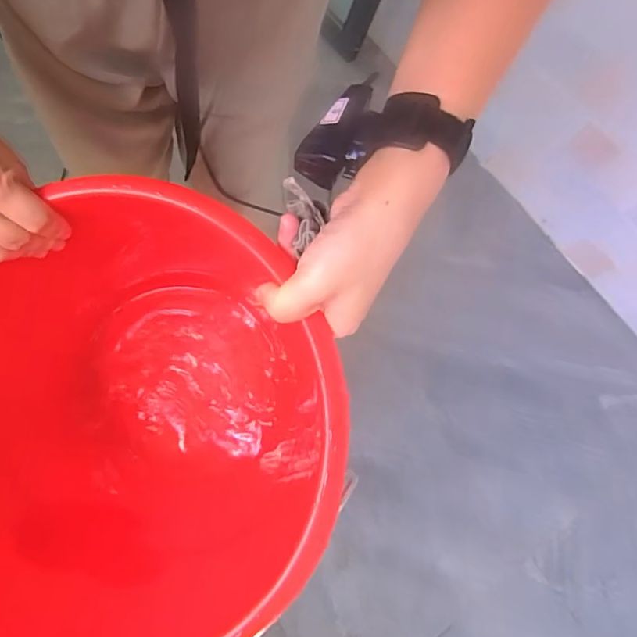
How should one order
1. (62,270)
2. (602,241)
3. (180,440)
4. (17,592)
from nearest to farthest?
(17,592) → (62,270) → (180,440) → (602,241)

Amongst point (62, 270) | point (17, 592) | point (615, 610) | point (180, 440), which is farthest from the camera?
point (615, 610)

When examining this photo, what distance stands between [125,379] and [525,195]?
3.417 feet

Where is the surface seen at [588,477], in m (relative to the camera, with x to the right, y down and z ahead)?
(0.543, 0.324, 1.220)

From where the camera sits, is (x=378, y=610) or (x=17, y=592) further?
(x=378, y=610)

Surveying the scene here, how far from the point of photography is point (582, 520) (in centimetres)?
118.4

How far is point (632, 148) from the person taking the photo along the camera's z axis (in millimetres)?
1074

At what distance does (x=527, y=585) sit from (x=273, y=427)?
0.80 metres

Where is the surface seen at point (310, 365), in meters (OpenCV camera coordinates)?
(-0.015, 0.048, 0.557)

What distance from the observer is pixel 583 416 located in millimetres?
1254

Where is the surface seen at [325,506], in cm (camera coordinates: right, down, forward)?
(-0.1, 10.7, 30.8)

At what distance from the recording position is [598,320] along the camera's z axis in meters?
1.31

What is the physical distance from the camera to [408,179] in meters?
0.29

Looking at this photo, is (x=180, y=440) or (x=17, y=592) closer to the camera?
(x=17, y=592)

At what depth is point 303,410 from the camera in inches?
21.46

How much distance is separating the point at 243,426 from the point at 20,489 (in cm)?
22.2

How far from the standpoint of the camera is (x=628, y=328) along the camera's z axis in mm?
1313

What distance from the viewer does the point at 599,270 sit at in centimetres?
129.2

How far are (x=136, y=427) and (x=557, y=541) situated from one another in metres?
0.95

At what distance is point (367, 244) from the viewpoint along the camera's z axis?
0.927 feet

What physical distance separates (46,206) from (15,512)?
0.27 metres

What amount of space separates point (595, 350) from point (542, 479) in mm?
327
